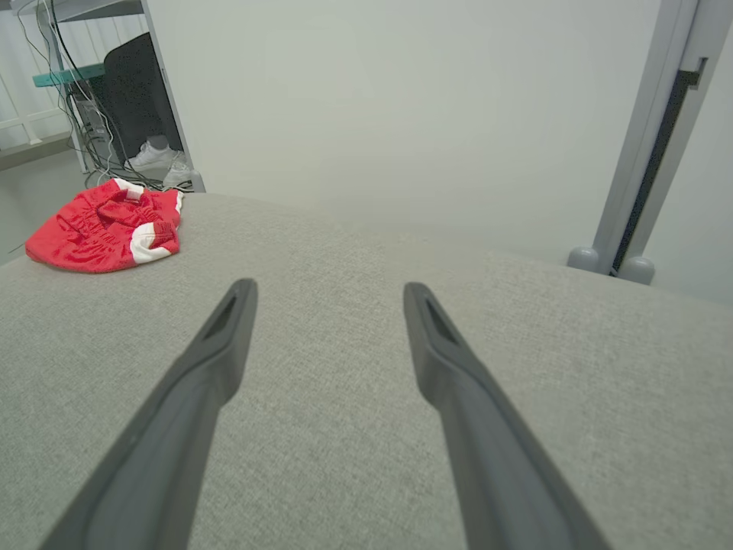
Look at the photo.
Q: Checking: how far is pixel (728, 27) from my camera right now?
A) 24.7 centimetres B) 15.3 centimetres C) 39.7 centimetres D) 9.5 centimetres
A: C
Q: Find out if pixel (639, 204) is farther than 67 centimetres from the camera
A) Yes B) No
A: B
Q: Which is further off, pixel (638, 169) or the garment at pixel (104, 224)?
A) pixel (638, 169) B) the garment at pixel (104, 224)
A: A
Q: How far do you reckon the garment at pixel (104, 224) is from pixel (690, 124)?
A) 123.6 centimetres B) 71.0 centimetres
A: B
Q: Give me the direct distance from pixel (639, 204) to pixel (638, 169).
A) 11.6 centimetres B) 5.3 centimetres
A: B
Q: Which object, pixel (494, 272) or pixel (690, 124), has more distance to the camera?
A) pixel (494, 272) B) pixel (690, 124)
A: B
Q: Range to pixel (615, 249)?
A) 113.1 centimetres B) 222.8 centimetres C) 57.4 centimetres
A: C
